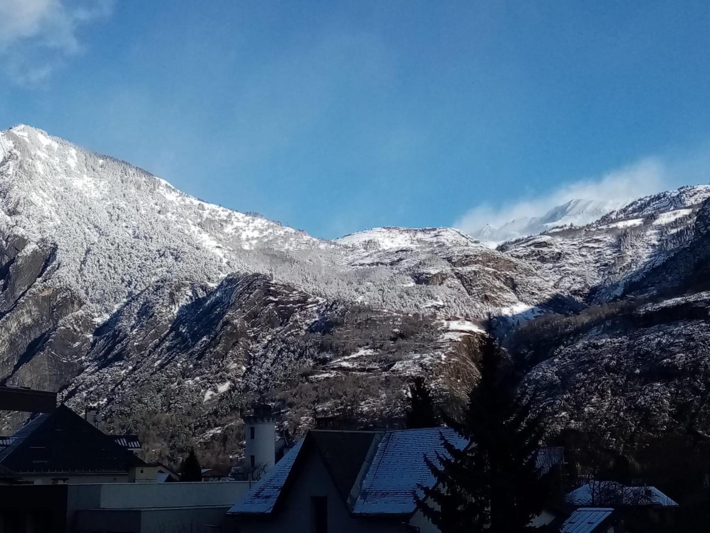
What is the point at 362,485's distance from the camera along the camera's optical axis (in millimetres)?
30328

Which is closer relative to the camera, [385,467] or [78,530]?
[385,467]

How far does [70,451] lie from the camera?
191 ft

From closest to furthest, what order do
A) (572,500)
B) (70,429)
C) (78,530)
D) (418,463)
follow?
(418,463) < (78,530) < (572,500) < (70,429)

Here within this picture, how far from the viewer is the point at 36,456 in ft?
186

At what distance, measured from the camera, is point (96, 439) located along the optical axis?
60.7 metres

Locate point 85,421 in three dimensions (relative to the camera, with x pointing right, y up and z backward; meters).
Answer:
(-20.68, -11.87, -62.66)

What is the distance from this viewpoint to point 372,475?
30547mm

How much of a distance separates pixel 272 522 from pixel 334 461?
4230mm

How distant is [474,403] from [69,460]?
41.7 meters

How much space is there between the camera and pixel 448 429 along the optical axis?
30406 mm

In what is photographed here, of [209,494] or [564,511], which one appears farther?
[209,494]

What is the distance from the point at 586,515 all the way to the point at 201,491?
19237mm

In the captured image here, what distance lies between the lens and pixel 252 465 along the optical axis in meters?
71.3

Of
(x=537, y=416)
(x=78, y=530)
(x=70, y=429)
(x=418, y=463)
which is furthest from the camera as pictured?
(x=70, y=429)

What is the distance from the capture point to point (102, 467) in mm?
58594

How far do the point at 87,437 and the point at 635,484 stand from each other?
1565 inches

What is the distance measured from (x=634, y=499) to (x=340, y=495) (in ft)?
100

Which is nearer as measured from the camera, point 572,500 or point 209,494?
point 209,494

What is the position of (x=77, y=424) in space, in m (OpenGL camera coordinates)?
(-20.81, -11.86, -61.19)

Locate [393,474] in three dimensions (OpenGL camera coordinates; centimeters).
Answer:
(140, -762, -2984)

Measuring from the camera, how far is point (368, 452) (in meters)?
31.5

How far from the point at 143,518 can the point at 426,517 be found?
1510 centimetres
